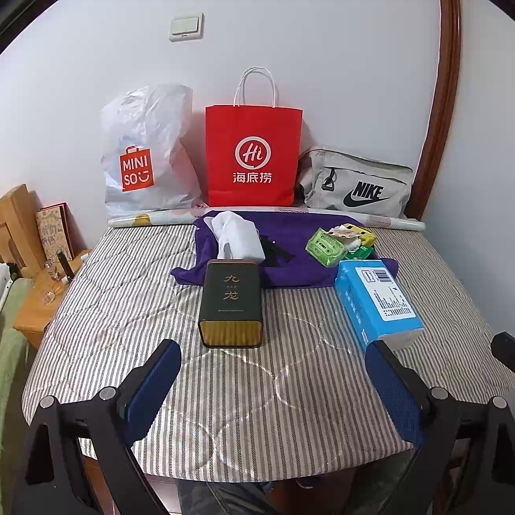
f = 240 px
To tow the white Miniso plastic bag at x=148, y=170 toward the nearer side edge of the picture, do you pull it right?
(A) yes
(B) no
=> (B)
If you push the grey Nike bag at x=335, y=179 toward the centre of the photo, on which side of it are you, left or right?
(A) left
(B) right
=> (B)
